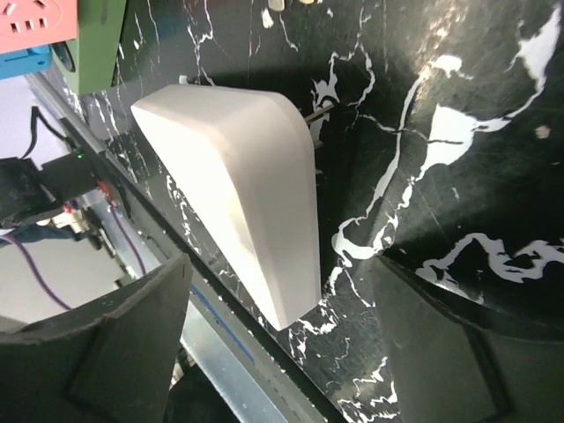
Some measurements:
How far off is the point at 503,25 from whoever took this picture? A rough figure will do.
approx. 8 cm
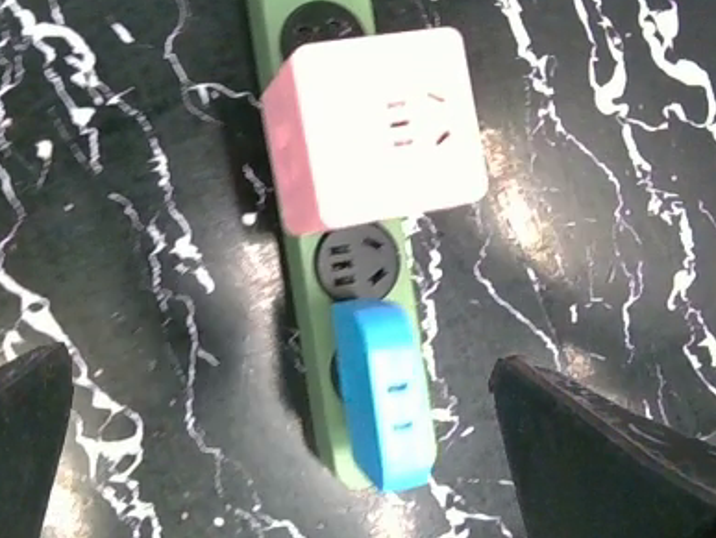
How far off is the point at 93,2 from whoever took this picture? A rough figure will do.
approx. 30 cm
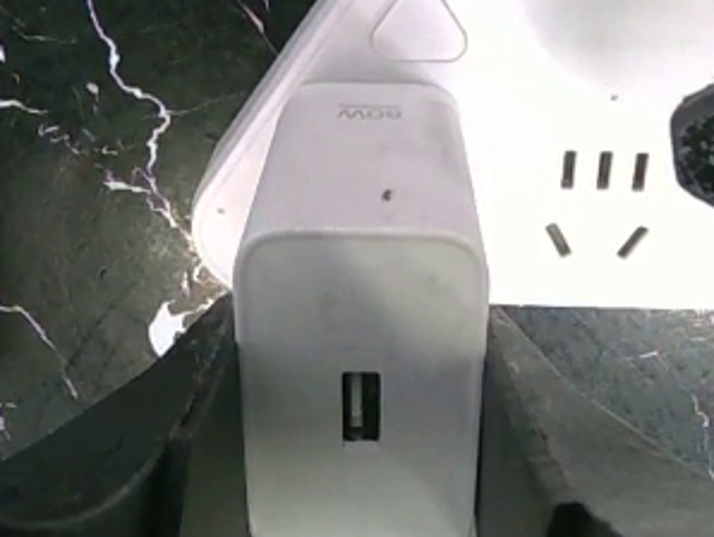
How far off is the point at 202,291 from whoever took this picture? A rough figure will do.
approx. 21 cm
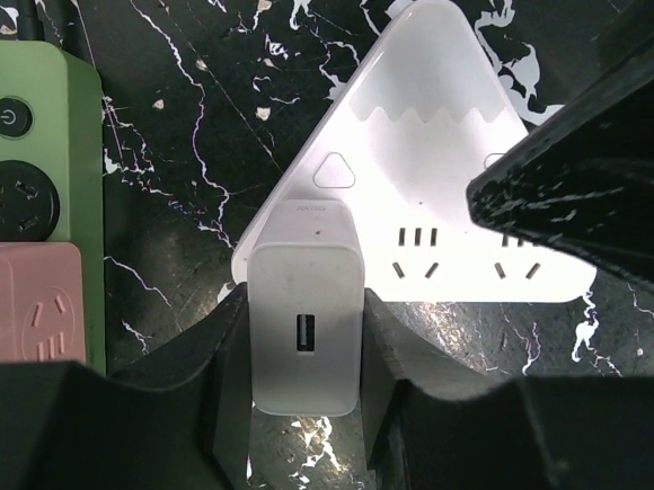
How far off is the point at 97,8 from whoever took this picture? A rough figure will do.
approx. 20 cm
